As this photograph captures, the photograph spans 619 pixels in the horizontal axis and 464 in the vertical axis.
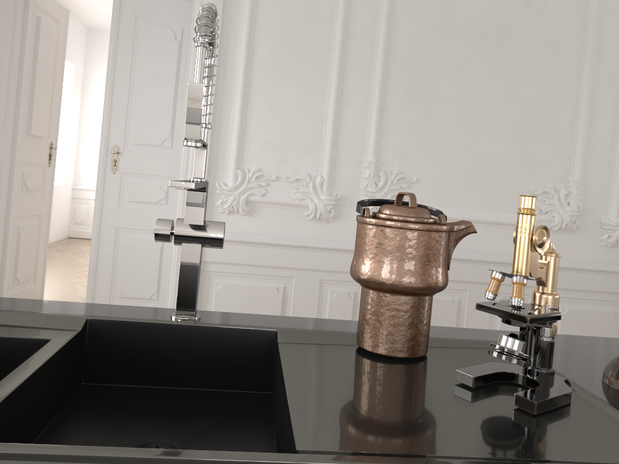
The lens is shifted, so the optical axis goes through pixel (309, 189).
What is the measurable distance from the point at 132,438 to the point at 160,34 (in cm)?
350

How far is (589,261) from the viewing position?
3660mm

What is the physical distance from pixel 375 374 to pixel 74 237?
8.34 metres

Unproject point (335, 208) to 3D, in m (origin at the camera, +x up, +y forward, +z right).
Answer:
(-0.13, 3.46, 0.17)

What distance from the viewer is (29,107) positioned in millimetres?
3927

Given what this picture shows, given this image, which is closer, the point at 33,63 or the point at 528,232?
the point at 528,232

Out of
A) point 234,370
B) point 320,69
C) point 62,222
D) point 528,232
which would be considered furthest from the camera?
point 62,222

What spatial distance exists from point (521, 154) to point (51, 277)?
4518mm

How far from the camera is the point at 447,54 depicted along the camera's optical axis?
11.6 feet

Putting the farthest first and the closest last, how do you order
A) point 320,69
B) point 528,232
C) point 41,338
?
point 320,69 → point 41,338 → point 528,232

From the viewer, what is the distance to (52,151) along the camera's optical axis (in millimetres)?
4354

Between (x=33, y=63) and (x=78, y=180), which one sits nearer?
(x=33, y=63)

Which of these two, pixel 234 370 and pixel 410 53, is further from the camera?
pixel 410 53

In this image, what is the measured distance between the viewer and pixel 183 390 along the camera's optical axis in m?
0.97

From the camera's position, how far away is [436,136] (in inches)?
139

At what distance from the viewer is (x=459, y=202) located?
3.55 m

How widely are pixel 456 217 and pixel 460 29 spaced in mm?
1245

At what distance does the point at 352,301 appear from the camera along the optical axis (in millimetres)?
3461

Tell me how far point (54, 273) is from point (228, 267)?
3.03 meters

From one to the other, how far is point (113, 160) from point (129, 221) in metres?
0.45

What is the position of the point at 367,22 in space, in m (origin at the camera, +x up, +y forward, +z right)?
(1.08, 3.46, 0.37)

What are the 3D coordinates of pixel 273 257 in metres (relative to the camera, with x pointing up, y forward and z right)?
(-0.43, 3.39, -0.23)

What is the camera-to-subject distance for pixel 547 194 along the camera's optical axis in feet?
11.9
